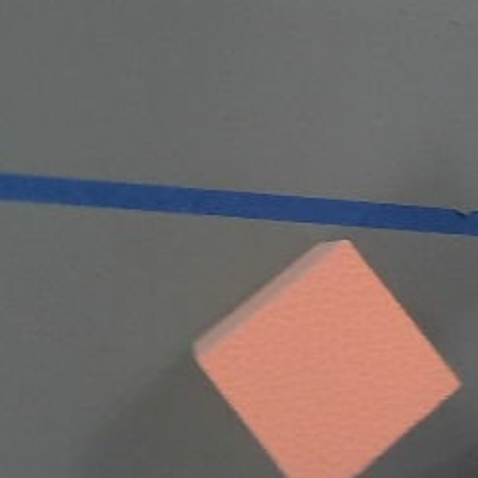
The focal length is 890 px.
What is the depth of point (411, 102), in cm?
35.2
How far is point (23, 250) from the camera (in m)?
0.326
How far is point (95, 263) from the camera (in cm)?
33.0
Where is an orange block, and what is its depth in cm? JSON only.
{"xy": [329, 371], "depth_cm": 27.8}
